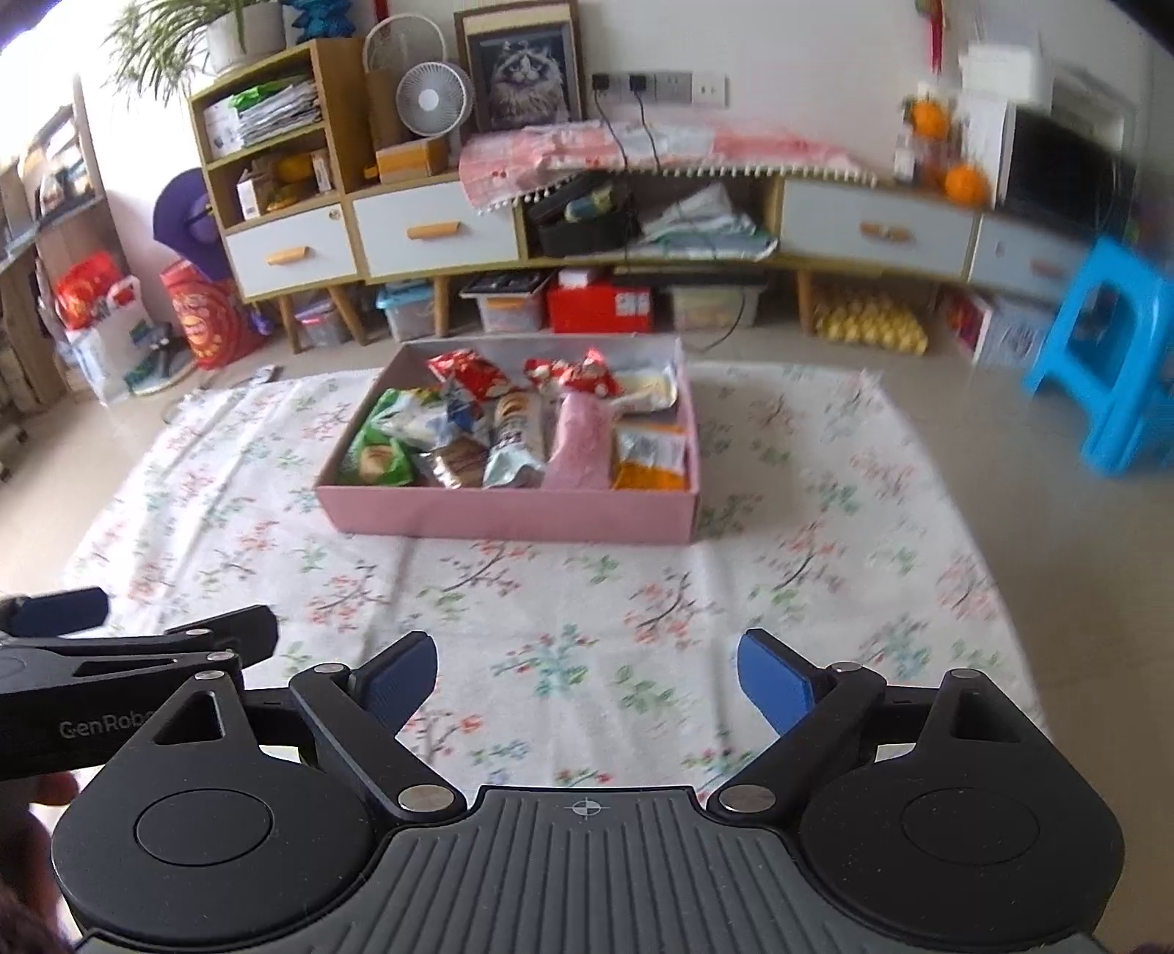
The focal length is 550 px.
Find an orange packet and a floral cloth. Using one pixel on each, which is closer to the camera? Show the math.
Orange packet: at (654, 459), depth ≈ 34.0 cm
Floral cloth: at (588, 624), depth ≈ 29.9 cm
Depths: 29.9 < 34.0
Answer: floral cloth
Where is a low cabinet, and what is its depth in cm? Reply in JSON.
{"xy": [434, 228], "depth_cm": 100.5}
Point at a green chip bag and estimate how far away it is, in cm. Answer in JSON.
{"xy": [378, 459], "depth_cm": 35.2}
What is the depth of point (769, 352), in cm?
108.9
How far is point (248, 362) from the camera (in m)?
1.276
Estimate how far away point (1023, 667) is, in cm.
23.5
